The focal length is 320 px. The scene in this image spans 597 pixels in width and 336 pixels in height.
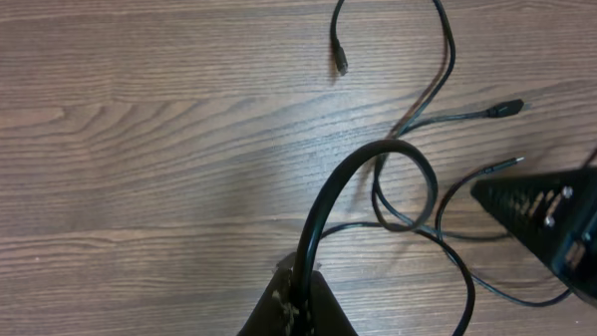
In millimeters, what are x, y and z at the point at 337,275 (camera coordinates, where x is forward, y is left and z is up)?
(330, -40, -110)

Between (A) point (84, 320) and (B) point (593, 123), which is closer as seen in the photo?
(A) point (84, 320)

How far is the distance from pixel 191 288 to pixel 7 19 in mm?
318

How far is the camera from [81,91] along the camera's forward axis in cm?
32.1

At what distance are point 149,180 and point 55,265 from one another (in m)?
0.122

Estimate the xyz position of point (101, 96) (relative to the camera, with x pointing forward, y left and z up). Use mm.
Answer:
(322, 195, 71)

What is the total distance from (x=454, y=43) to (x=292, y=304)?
0.352 metres

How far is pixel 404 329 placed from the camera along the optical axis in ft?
1.092

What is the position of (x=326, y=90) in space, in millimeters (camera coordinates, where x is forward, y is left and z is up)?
(332, -29, 80)

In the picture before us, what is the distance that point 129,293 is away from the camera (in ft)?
1.049

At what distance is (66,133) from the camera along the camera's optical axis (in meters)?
0.319

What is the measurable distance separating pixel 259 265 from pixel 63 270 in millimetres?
192

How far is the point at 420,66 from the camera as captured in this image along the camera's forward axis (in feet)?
1.107

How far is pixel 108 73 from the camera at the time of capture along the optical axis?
0.322m

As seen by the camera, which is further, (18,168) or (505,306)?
(505,306)

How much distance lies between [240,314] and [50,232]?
20.3 cm

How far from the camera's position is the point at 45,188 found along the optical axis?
0.318 metres

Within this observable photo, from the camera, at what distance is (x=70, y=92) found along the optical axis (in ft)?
1.051

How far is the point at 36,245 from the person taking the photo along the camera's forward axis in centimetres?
31.6

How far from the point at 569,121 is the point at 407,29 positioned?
0.205 m
